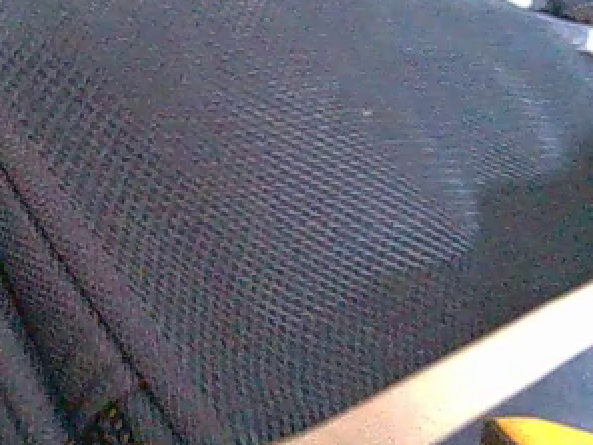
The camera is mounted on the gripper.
[request] Of point (x=439, y=219) and point (x=183, y=143), is the latter farther from the camera?
[reply] No.
[request] Checking: how far is point (x=411, y=393) from my camera right now, in centimeters? Number only.
[reply] 12.4
[request] Calculate the distance from point (x=183, y=143) to point (x=369, y=245). (Unit: centimeters) Number only.
[reply] 3.7
[request] What's the camera depth reading for point (x=93, y=367), in centimeters? Number only.
[reply] 9.0
[request] Which one is farther, camera-wise: point (x=131, y=165) or point (x=369, y=245)?
[reply] point (x=369, y=245)
[request] What is the distance between the camera and point (x=375, y=433), in centimeters? Number only.
[reply] 11.6
[request] Measure how far point (x=131, y=165) and point (x=411, y=393) are from each other. (Unit: centimeters) Number only.
[reply] 5.4
[request] Using depth, how far is point (x=375, y=433) from point (x=439, y=219), in centimeters? Number only.
[reply] 5.0
